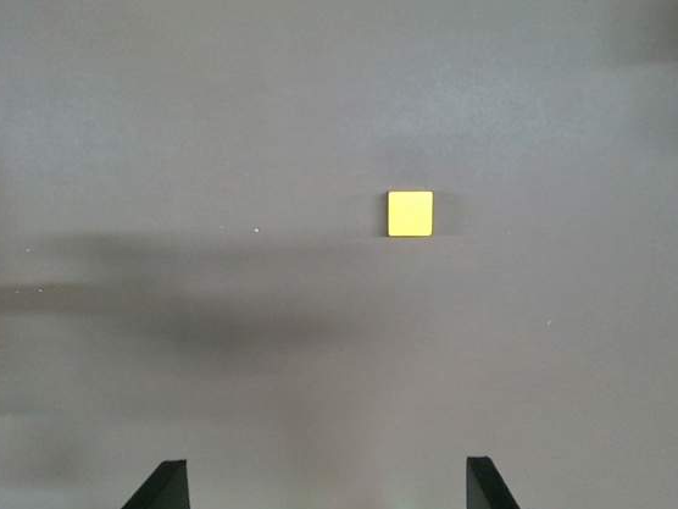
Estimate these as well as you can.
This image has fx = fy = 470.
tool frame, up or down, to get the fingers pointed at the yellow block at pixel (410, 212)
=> Up
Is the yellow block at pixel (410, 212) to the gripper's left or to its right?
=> Right
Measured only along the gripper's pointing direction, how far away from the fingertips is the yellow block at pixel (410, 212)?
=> Around 0.393 m
